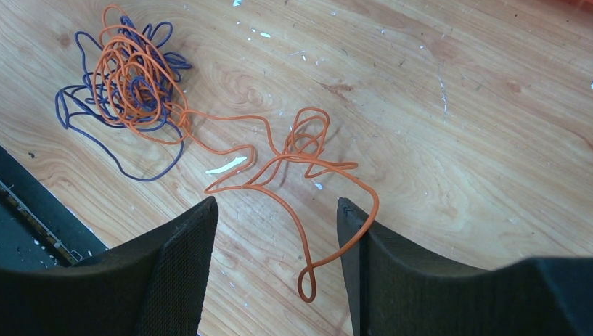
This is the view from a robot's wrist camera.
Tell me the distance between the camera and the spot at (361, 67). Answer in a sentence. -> From the lens, the spot at (361, 67) is about 22.4 centimeters away.
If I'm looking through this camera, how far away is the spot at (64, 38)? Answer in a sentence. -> From the lens, the spot at (64, 38) is about 28.5 centimeters away.
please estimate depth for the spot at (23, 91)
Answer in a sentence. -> The camera is separated from the spot at (23, 91) by 28.8 centimeters.
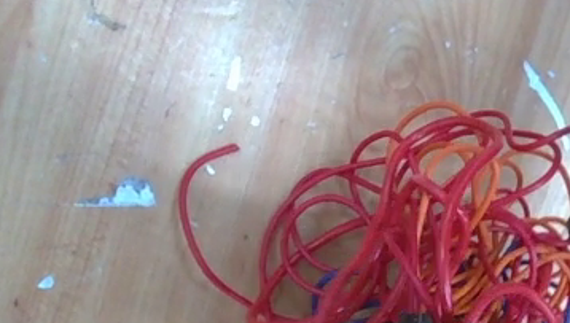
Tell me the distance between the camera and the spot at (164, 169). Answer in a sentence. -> From the lens, the spot at (164, 169) is about 19.0 centimeters away.
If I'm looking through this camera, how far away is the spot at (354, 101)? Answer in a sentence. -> From the lens, the spot at (354, 101) is about 20.7 centimeters away.
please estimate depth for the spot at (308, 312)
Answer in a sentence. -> The camera is separated from the spot at (308, 312) by 19.7 centimeters.
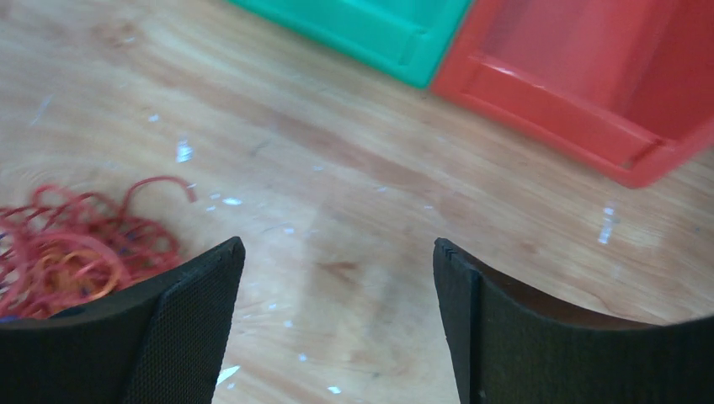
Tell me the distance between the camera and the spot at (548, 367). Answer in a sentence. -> From the lens, the spot at (548, 367) is about 6.2 centimeters away.
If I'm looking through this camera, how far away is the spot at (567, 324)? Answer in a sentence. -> From the lens, the spot at (567, 324) is about 6.2 centimeters away.
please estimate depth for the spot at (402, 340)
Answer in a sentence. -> The camera is separated from the spot at (402, 340) by 21.1 centimeters.
